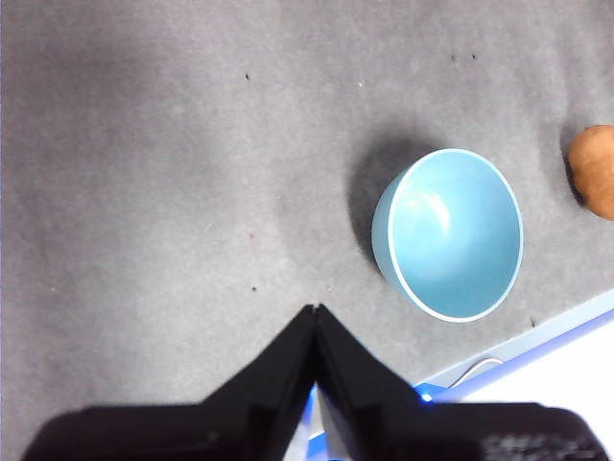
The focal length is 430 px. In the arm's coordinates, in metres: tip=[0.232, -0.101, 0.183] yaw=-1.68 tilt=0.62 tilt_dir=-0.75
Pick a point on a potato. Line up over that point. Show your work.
Potato: pixel (591, 153)
Going straight down, the gripper lands at: (210, 308)
Offset right in the picture ≈ 0.346 m
Offset up in the picture ≈ 0.137 m
Picture right, in the arm's axes = (cos(yaw), sin(yaw)) = (cos(-1.68), sin(-1.68)) = (-0.109, -0.994)
Picture up, in the arm's axes = (-sin(yaw), cos(yaw)) = (0.994, -0.109)
Move = offset right × picture right + offset up × picture up = 0.346 × (-0.109, -0.994) + 0.137 × (0.994, -0.109) = (0.098, -0.359) m
Goal = tip + move = (0.232, -0.101) + (0.098, -0.359) = (0.330, -0.460) m
Distance to move = √(0.098² + (-0.359)²) = 0.372 m
Lined up before the move (within 0.02 m)? 0.372 ≥ 0.02, so no
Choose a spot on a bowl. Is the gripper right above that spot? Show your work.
Bowl: pixel (446, 230)
Going straight down, the gripper lands at: (210, 308)
Offset right in the picture ≈ 0.196 m
Offset up in the picture ≈ 0.061 m
Picture right, in the arm's axes = (cos(yaw), sin(yaw)) = (cos(-1.68), sin(-1.68)) = (-0.109, -0.994)
Picture up, in the arm's axes = (-sin(yaw), cos(yaw)) = (0.994, -0.109)
Move = offset right × picture right + offset up × picture up = 0.196 × (-0.109, -0.994) + 0.061 × (0.994, -0.109) = (0.039, -0.201) m
Goal = tip + move = (0.232, -0.101) + (0.039, -0.201) = (0.271, -0.302) m
Distance to move = √(0.039² + (-0.201)²) = 0.205 m
Lined up (within 0.02 m)? 0.205 ≥ 0.02, so no
